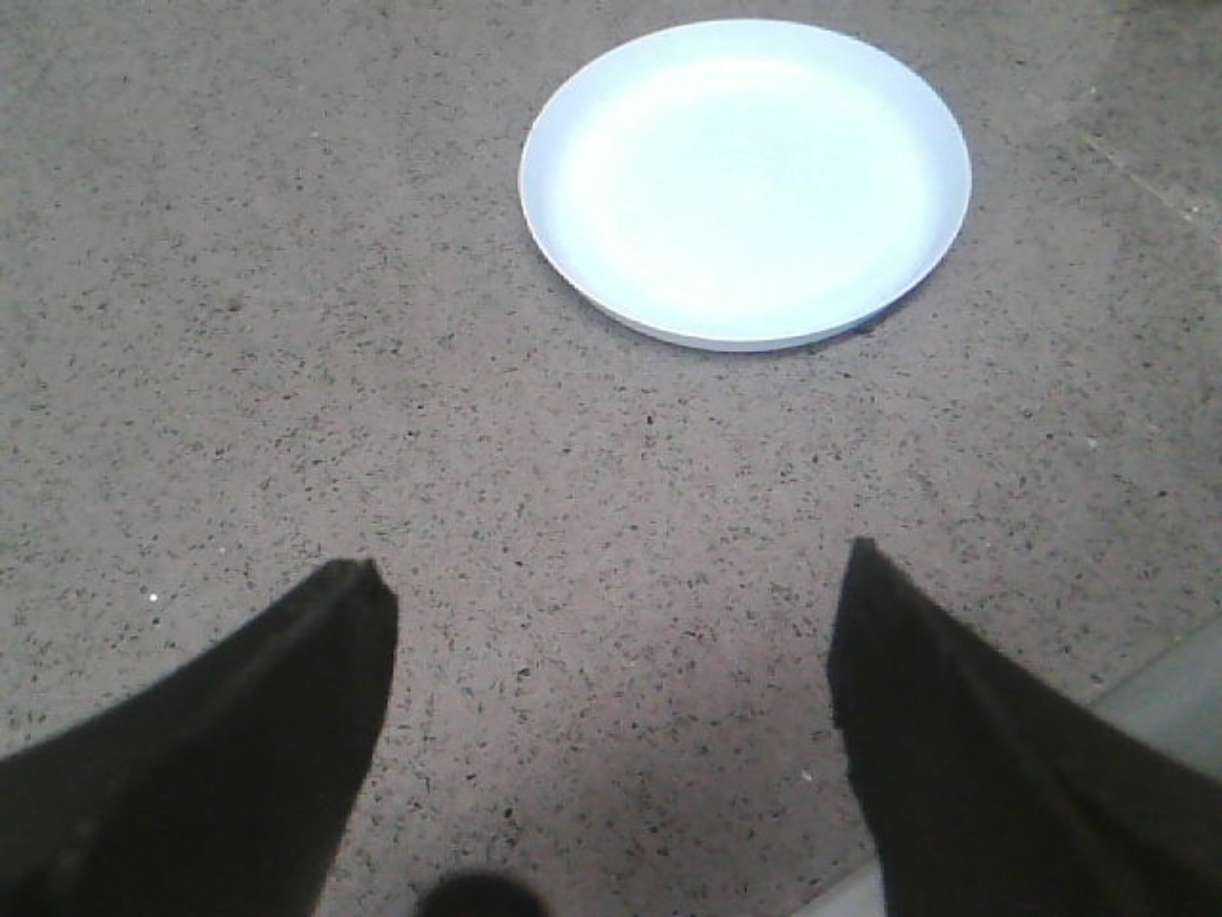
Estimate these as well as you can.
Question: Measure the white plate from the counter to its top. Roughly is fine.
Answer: 0.02 meters

